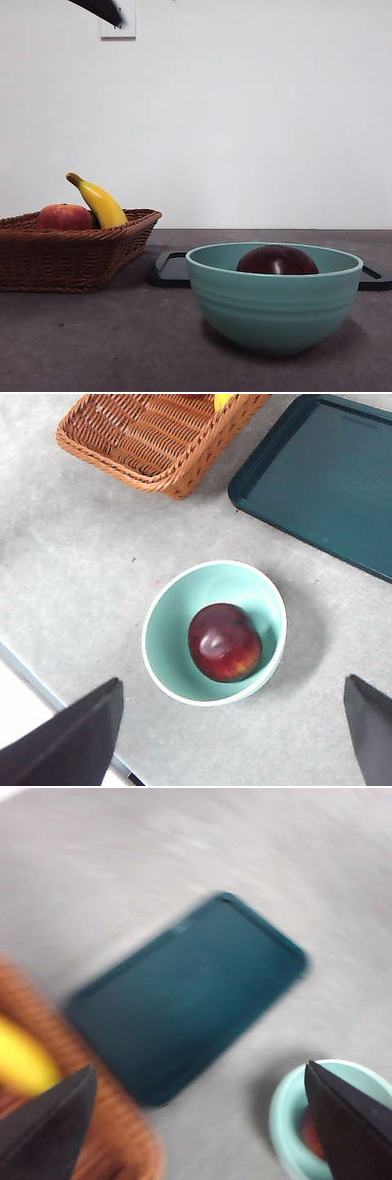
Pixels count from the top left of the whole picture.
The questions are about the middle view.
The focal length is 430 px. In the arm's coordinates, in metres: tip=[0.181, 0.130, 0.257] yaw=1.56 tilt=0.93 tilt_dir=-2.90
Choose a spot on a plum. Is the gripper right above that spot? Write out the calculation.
Plum: at (223, 640)
Where the gripper would land: (335, 780)
Error right in the picture ≈ -0.068 m
Error up in the picture ≈ 0.094 m
Picture right, in the arm's axes = (cos(yaw), sin(yaw)) = (cos(1.56), sin(1.56)) = (0.011, 1.000)
Picture up, in the arm's axes = (-sin(yaw), cos(yaw)) = (-1.000, 0.011)
Move = error right × picture right + error up × picture up = -0.068 × (0.011, 1.000) + 0.094 × (-1.000, 0.011) = (-0.095, -0.067) m
Target = tip + move = (0.181, 0.130) + (-0.095, -0.067) = (0.086, 0.063) m
Distance to move = √((-0.095)² + (-0.067)²) = 0.116 m
Lined up (within 0.02 m)? 0.116 ≥ 0.02, so no
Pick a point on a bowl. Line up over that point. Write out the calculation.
Bowl: at (171, 616)
Where the gripper would land: (335, 780)
Error right in the picture ≈ -0.127 m
Error up in the picture ≈ 0.137 m
Picture right, in the arm's axes = (cos(yaw), sin(yaw)) = (cos(1.56), sin(1.56)) = (0.011, 1.000)
Picture up, in the arm's axes = (-sin(yaw), cos(yaw)) = (-1.000, 0.011)
Move = error right × picture right + error up × picture up = -0.127 × (0.011, 1.000) + 0.137 × (-1.000, 0.011) = (-0.138, -0.125) m
Target = tip + move = (0.181, 0.130) + (-0.138, -0.125) = (0.043, 0.005) m
Distance to move = √((-0.138)² + (-0.125)²) = 0.186 m
Already lined up (within 0.02 m)? 0.186 ≥ 0.02, so no
